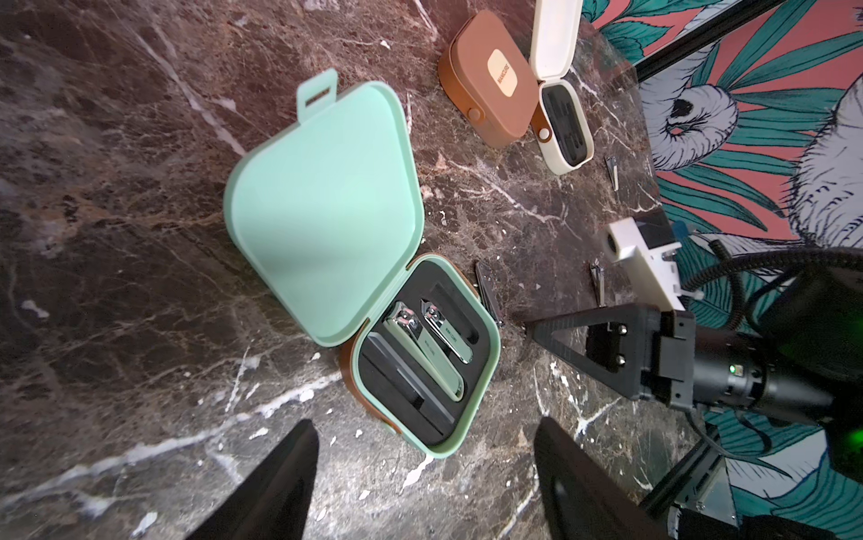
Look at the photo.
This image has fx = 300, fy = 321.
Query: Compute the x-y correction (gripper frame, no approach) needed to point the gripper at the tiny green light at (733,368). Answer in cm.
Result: Right: 22.7 cm; down: 7.7 cm.
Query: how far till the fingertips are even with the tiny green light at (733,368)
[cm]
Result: 10.2 cm.
